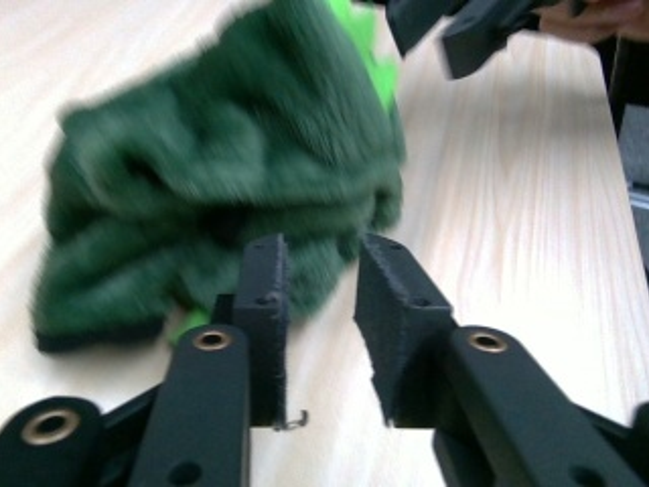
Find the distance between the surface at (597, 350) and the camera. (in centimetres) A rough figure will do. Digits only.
20
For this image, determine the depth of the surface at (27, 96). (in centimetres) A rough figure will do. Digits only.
28
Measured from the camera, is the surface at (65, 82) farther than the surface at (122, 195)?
Yes.
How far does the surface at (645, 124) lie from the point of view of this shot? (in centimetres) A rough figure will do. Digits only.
152
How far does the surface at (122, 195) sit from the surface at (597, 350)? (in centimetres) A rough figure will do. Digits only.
20
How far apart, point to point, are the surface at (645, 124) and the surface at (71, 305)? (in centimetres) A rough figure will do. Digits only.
182
